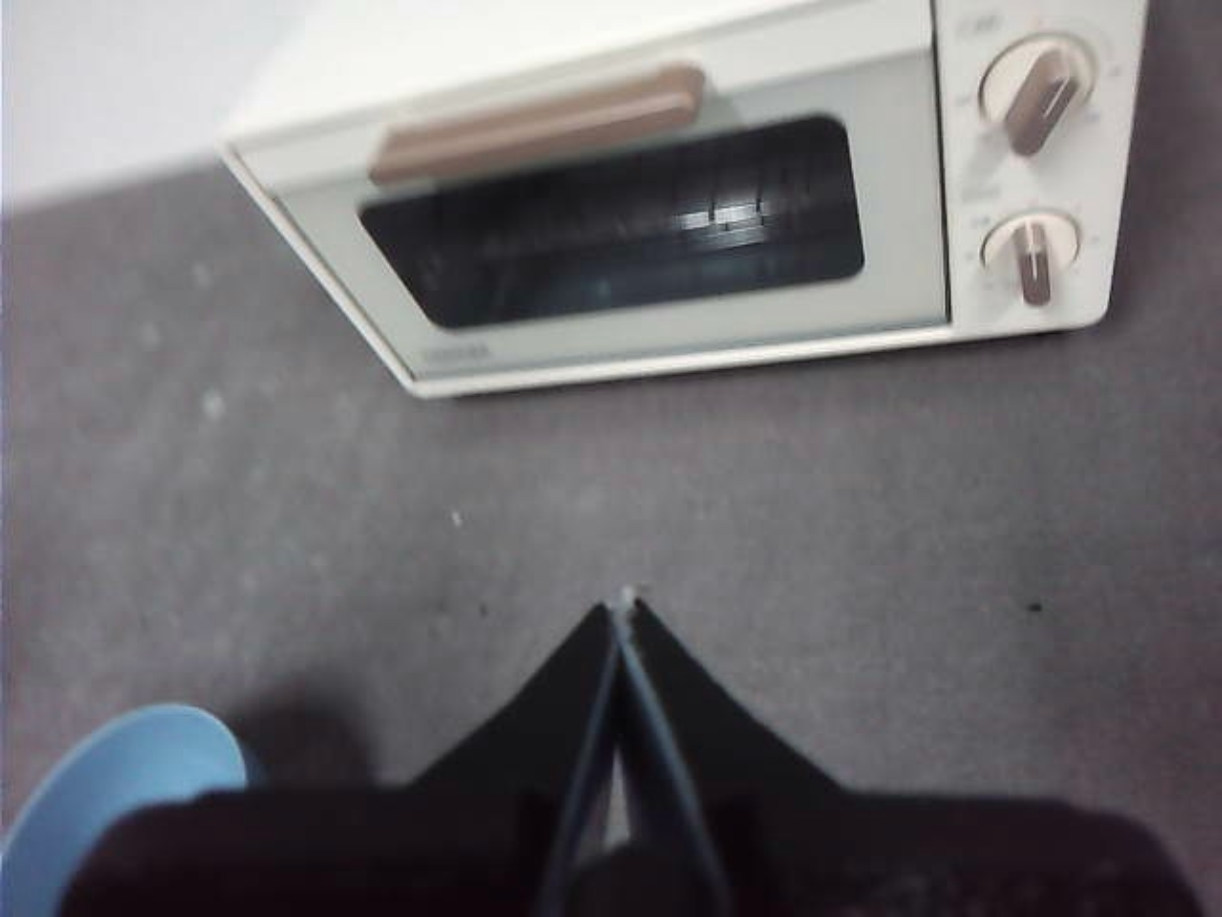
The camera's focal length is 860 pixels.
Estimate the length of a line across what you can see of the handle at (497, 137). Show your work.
Real span ≈ 13.0 cm
Edges: (371, 166), (702, 91)
Span in pixels = √((702 − 371)² + (166 − 91)²) = 339 px
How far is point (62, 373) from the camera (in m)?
0.661
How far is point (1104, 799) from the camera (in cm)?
30.3
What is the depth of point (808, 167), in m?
0.342
